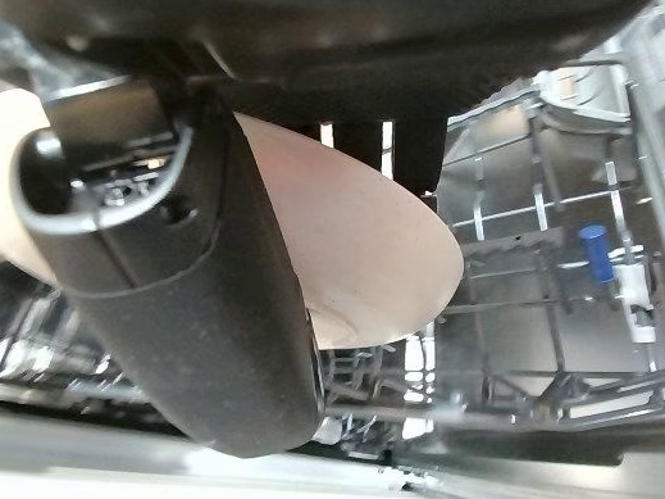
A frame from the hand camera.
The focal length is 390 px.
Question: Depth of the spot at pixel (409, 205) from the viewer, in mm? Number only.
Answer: 90

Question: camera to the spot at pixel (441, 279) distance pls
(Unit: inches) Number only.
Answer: 4.1

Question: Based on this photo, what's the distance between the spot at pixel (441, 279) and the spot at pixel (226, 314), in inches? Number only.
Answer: 2.5

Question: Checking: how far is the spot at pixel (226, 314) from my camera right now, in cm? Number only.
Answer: 6.3

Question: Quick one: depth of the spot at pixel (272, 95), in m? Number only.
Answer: 0.065

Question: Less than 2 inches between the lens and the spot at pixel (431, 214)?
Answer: no

